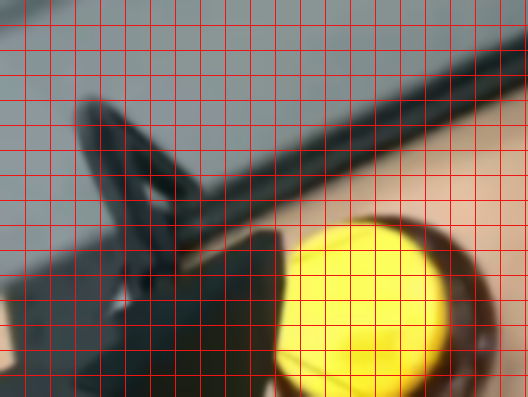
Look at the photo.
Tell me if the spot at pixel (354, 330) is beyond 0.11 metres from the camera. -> Yes
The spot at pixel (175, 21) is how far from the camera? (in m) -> About 1.454 metres
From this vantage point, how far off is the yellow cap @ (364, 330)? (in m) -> About 0.164 metres
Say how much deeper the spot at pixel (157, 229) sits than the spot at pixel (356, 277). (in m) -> About 0.152 metres
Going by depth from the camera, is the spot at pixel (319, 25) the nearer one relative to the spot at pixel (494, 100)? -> No
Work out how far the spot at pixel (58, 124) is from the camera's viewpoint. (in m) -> About 1.451 metres
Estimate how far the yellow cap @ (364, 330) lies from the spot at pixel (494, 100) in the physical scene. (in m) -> About 0.192 metres
